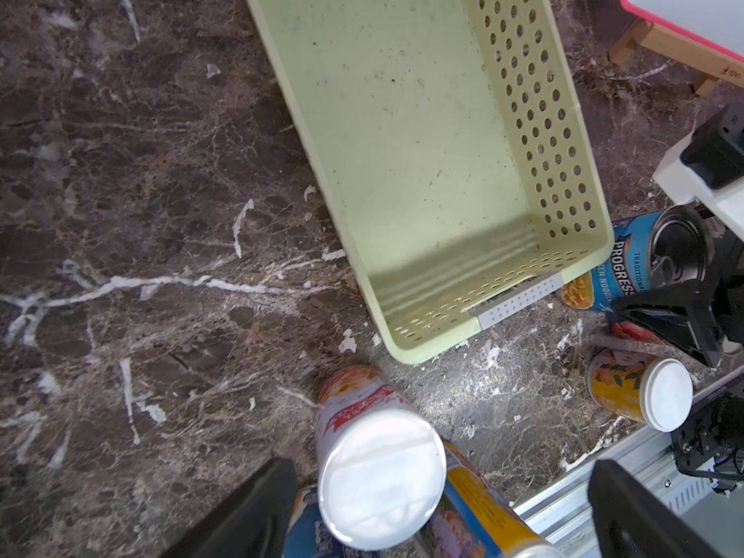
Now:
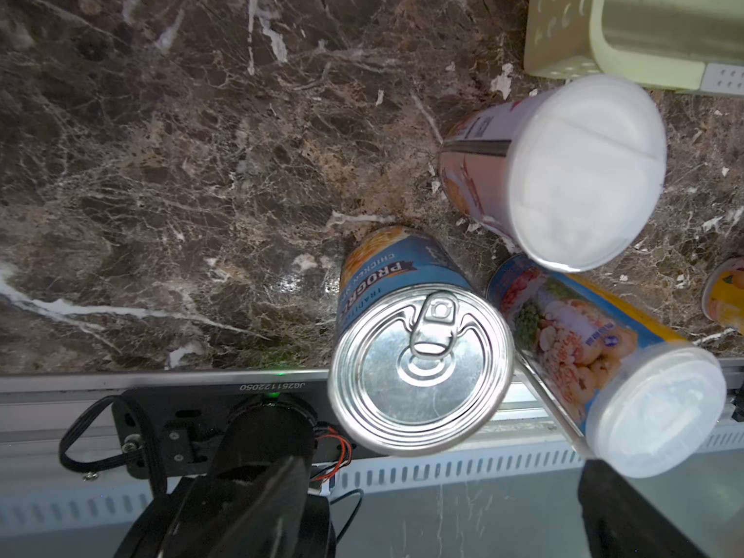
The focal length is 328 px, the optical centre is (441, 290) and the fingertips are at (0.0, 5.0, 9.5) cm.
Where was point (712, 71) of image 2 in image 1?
[484, 317]
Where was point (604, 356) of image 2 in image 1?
out of view
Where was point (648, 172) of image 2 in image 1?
[427, 452]
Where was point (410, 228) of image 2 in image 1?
[312, 485]
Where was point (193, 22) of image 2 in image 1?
[80, 433]
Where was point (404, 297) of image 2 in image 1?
out of view
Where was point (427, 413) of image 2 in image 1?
out of view
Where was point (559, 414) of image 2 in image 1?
out of view
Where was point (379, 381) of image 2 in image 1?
out of view
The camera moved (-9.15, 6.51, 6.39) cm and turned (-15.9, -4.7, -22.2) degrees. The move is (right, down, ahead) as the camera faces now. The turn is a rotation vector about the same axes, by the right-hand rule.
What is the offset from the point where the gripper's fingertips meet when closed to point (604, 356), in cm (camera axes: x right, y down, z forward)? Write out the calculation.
Match in image 1: out of view, so can't triangulate
Depth by eye ≈ 15.0 cm
Right of the camera ≈ 7.5 cm
Down from the camera ≈ 2.8 cm
Offset = (right, down, depth) − fingertips = (7.5, 2.8, 15.0) − (0.0, 5.0, 9.5) = (7.5, -2.2, 5.5) cm
Is that point where the fingertips would close? no
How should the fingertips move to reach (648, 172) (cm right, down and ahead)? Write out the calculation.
Match in image 1: (427, 452)
Lens distortion: small
With the camera's turn undone = (427, 452) rotated by (15.9, 4.7, 22.2) degrees = (415, 341)
Parallax in x = 415 − 648 = -233 px
Pixels from centre = 415 − 441 = -26 px
Depth = (focal length × move right − pixels from centre × move ahead) ÷ parallax = (328 × (-9.15) − (-26) × 6.39) ÷ (-233) = (-3001.2 − (-166.14)) ÷ (-233) = -2835.06 ÷ (-233) = 12.2 cm
Right of the camera ≈ 7.8 cm
Down from the camera ≈ -4.1 cm
Offset = (right, down, depth) − fingertips = (7.8, -4.1, 12.2) − (0.0, 5.0, 9.5) = (7.8, -9.1, 2.7) cm
Is that point where the fingertips would close? no
